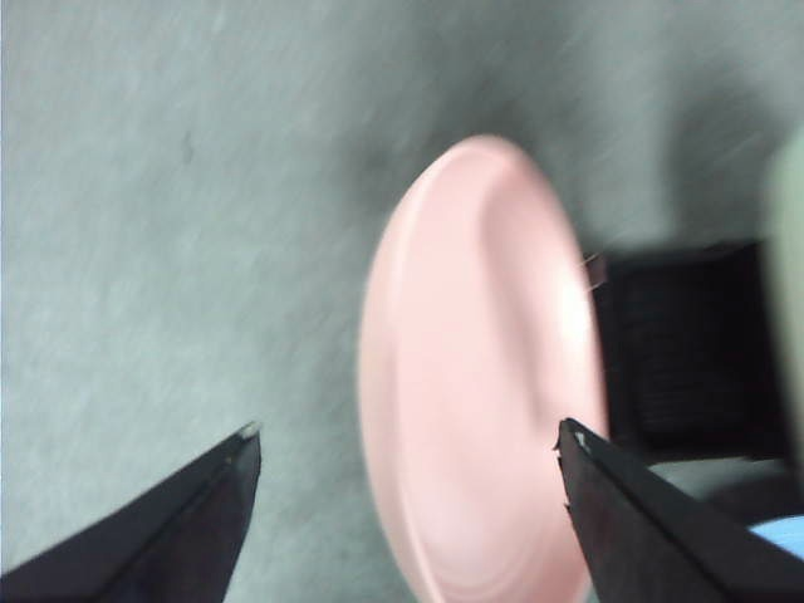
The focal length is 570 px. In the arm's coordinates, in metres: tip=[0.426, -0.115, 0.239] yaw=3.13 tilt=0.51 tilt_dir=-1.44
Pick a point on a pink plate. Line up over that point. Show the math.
Pink plate: pixel (485, 378)
Going straight down, the gripper lands at: (435, 416)
Offset right in the picture ≈ 0.022 m
Offset up in the picture ≈ 0.014 m
Picture right, in the arm's axes = (cos(yaw), sin(yaw)) = (cos(3.13), sin(3.13)) = (-1.000, 0.012)
Picture up, in the arm's axes = (-sin(yaw), cos(yaw)) = (-0.012, -1.000)
Move = offset right × picture right + offset up × picture up = 0.022 × (-1.000, 0.012) + 0.014 × (-0.012, -1.000) = (-0.022, -0.014) m
New position = tip + move = (0.426, -0.115) + (-0.022, -0.014) = (0.404, -0.129) m
Distance to move = √((-0.022)² + (-0.014)²) = 0.026 m
Lined up to begin with (within 0.02 m)? 0.026 ≥ 0.02, so no
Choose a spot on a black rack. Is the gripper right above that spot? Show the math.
Black rack: pixel (680, 344)
Going straight down, the gripper lands at: (435, 416)
Offset right in the picture ≈ 0.132 m
Offset up in the picture ≈ 0.034 m
Picture right, in the arm's axes = (cos(yaw), sin(yaw)) = (cos(3.13), sin(3.13)) = (-1.000, 0.012)
Picture up, in the arm's axes = (-sin(yaw), cos(yaw)) = (-0.012, -1.000)
Move = offset right × picture right + offset up × picture up = 0.132 × (-1.000, 0.012) + 0.034 × (-0.012, -1.000) = (-0.132, -0.032) m
New position = tip + move = (0.426, -0.115) + (-0.132, -0.032) = (0.294, -0.147) m
Distance to move = √((-0.132)² + (-0.032)²) = 0.136 m
Lined up (within 0.02 m)? 0.136 ≥ 0.02, so no
